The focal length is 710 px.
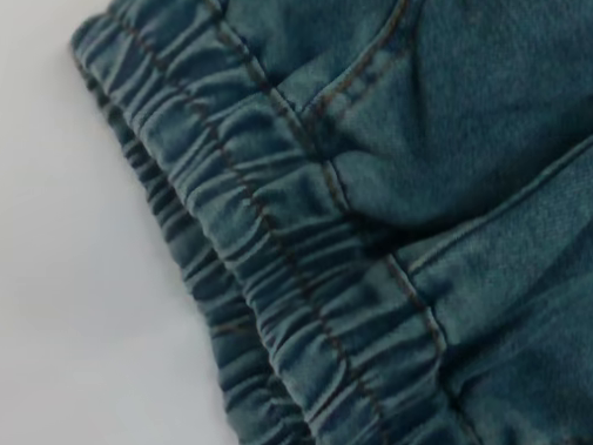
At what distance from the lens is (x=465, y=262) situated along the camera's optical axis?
7.44 inches

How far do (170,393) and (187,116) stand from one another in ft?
0.29

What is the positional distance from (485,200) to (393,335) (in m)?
0.05

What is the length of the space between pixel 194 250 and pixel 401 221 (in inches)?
2.58

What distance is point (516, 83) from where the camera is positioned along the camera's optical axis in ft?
0.71

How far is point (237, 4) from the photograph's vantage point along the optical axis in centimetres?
21.9

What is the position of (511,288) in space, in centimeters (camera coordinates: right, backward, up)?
(5.7, -19.0, -1.8)

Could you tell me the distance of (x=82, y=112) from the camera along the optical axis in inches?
9.31

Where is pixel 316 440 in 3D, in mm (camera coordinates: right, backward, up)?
(6, -198, -61)

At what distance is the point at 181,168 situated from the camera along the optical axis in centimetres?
21.7

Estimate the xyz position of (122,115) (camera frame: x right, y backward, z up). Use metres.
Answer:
(-0.056, -0.232, 0.034)

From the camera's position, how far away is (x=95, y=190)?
0.770 feet

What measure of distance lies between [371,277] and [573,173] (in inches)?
2.37

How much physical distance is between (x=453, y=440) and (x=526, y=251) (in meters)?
0.06

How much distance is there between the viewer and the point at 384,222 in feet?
0.69

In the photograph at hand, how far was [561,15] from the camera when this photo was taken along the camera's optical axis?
0.21m

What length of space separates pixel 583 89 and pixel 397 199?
6.3 centimetres

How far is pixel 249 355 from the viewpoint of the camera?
22.2 centimetres
